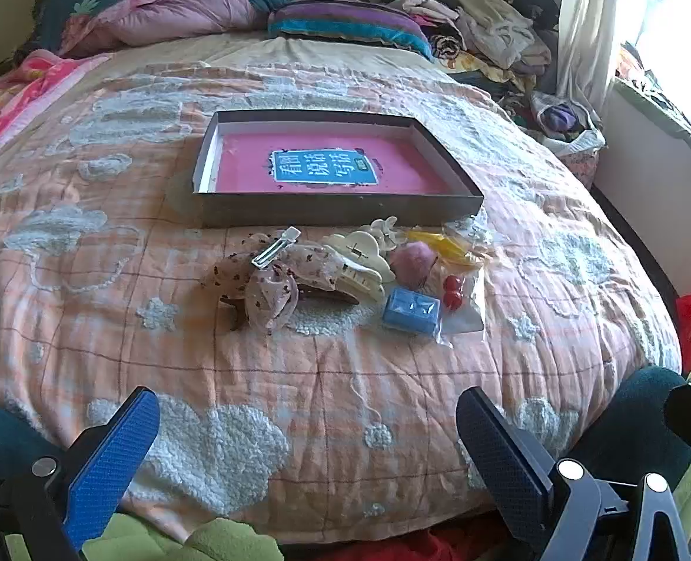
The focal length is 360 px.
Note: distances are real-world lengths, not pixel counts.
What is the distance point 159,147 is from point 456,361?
0.452m

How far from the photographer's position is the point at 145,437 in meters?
0.092

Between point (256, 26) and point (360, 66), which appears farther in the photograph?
point (256, 26)

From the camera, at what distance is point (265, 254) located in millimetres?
259

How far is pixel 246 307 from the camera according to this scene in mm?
241

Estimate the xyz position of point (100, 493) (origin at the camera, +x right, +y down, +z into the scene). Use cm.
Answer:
(-5.8, 5.2, 6.2)

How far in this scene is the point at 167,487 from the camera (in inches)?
7.73

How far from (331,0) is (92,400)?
1.475m

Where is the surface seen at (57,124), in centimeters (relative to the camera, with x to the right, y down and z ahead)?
(-54.0, -31.1, 48.4)

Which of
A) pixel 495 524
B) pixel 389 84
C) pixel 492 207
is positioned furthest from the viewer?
pixel 389 84

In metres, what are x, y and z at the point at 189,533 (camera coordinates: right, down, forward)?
(-0.107, 0.183, 0.196)

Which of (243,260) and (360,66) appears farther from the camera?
(360,66)

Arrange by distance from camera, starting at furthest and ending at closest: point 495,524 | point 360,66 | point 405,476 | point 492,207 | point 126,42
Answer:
point 126,42, point 360,66, point 492,207, point 495,524, point 405,476

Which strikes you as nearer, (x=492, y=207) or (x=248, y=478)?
(x=248, y=478)

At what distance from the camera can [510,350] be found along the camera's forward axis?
300mm

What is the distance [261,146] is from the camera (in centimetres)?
45.8

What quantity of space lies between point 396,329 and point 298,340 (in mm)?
82

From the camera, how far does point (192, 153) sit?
42.6 centimetres

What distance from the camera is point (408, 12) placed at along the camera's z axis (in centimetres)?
138.2

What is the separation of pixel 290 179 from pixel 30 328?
31.7 cm

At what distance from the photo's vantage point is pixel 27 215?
308 mm

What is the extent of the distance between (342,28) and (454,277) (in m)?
1.195

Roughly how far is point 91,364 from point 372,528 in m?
0.261
